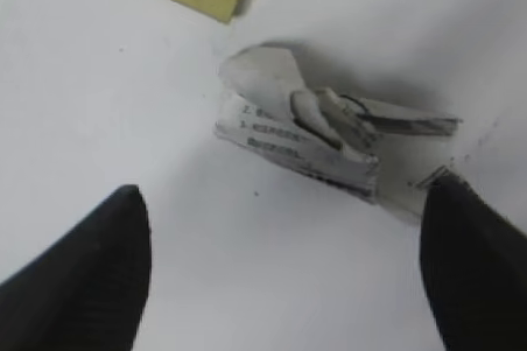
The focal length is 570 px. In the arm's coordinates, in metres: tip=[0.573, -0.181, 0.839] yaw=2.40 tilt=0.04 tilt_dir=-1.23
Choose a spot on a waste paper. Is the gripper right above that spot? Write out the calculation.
Waste paper: pixel (320, 124)
Spot straight below the gripper: (291, 139)
Error right in the image ≈ 0.007 m
Error up in the image ≈ 0.013 m
Image right, in the arm's axes = (cos(yaw), sin(yaw)) = (cos(2.40), sin(2.40)) = (-0.737, 0.675)
Image up, in the arm's axes = (-sin(yaw), cos(yaw)) = (-0.675, -0.737)
Move = error right · image right + error up · image up = 0.007 · (-0.737, 0.675) + 0.013 · (-0.675, -0.737) = (-0.014, -0.005) m
Target = tip + move = (0.573, -0.181) + (-0.014, -0.005) = (0.559, -0.186) m
Distance to move = √((-0.014)² + (-0.005)²) = 0.015 m
Lined up (within 0.02 m)? 0.015 < 0.02, so yes
